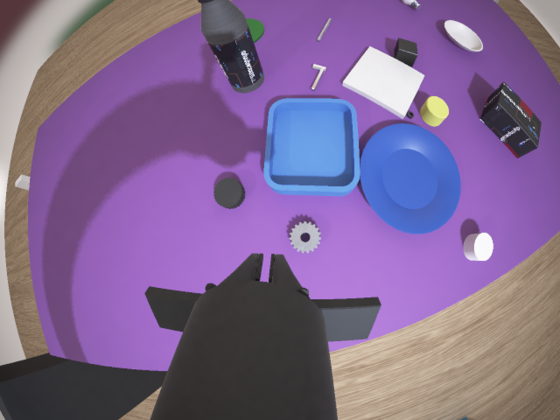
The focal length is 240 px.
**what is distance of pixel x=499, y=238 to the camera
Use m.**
0.241

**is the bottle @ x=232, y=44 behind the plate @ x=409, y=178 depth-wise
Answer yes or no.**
no

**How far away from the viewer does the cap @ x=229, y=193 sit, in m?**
0.291

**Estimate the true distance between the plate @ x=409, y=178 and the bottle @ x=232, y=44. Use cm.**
27.7

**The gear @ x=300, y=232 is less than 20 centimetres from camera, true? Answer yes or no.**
no

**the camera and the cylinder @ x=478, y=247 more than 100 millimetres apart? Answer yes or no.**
yes

